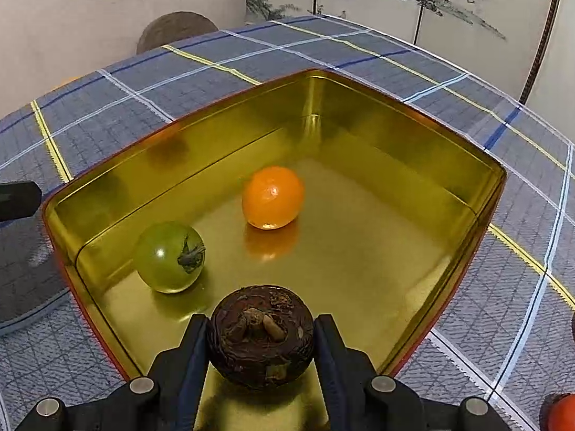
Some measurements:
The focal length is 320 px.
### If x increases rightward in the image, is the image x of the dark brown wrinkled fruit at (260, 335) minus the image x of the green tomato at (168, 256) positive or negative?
positive

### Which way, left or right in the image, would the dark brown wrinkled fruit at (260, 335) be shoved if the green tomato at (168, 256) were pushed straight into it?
right

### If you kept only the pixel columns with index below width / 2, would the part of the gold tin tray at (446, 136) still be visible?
no

